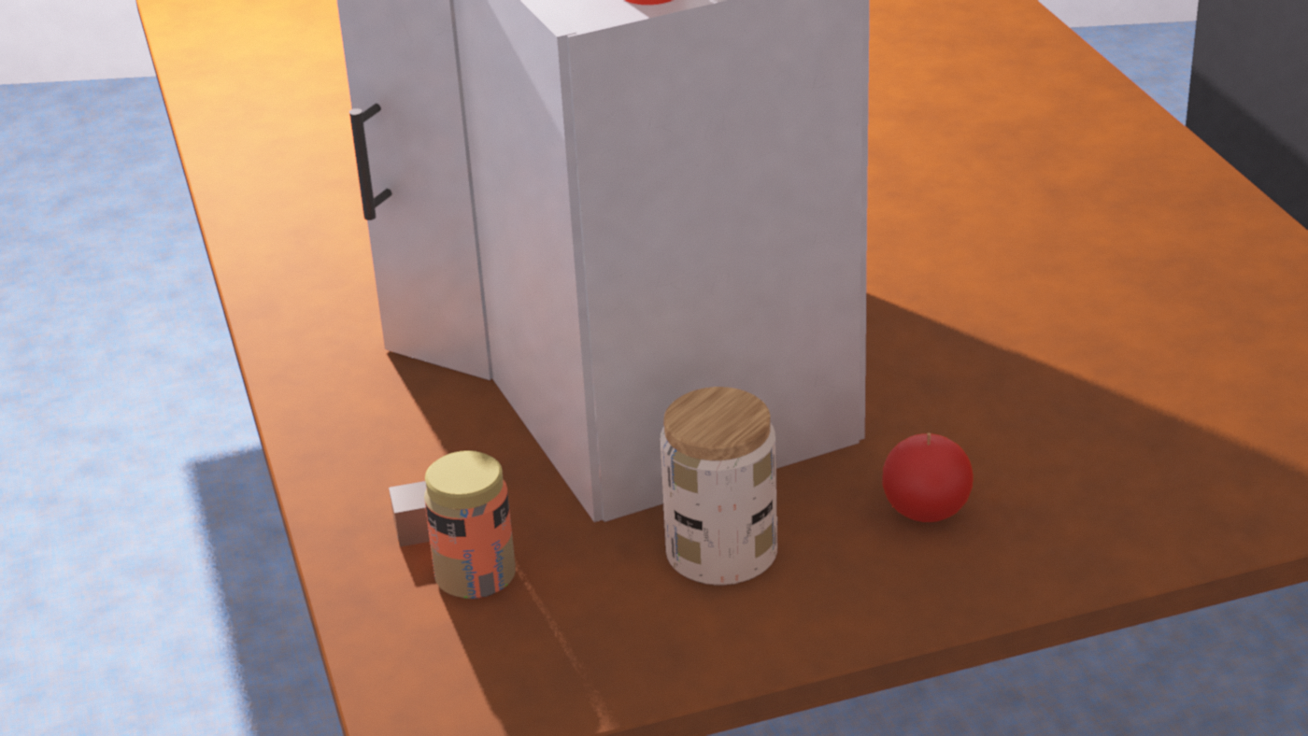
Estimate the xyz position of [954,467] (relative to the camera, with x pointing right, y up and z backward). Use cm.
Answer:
(24.2, -8.0, -172.4)

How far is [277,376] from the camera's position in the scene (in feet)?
6.514

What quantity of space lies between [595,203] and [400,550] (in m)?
0.351

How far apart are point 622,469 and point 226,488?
1587 millimetres

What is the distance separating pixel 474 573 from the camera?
1.684 meters

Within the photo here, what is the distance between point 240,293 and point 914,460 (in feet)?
2.440

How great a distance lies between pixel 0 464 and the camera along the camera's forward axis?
10.817 ft

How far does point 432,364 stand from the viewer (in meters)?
1.991

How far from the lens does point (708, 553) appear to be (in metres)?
1.682

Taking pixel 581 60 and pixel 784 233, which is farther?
pixel 784 233

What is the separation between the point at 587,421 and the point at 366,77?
371 millimetres

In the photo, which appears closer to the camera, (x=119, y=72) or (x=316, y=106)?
(x=316, y=106)

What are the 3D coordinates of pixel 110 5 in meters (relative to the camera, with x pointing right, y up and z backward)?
(-1.100, 0.735, -4.335)

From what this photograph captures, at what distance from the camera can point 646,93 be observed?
5.210ft

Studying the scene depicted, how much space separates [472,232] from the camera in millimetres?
1874

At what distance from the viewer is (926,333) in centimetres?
199.6

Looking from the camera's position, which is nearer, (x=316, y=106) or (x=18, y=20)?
(x=316, y=106)
